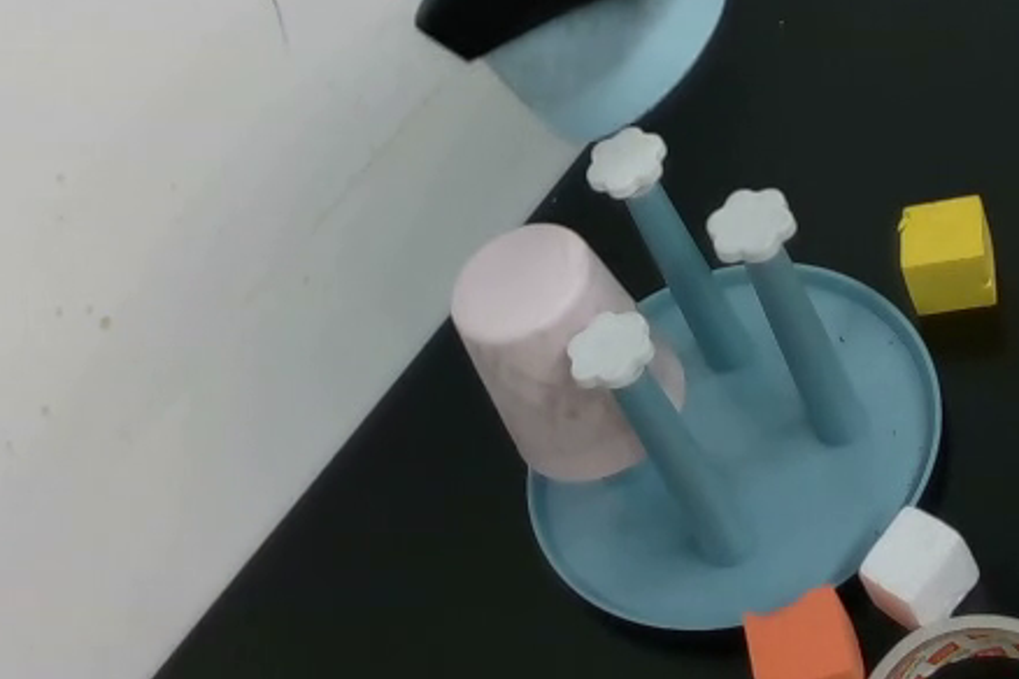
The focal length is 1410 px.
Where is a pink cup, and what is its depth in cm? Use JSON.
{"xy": [536, 284], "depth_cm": 53.9}
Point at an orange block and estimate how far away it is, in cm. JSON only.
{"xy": [803, 645], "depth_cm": 52.4}
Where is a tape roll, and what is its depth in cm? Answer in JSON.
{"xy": [975, 635], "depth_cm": 51.9}
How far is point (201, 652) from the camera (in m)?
0.666
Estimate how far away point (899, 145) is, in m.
0.737
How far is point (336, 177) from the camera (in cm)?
69.2
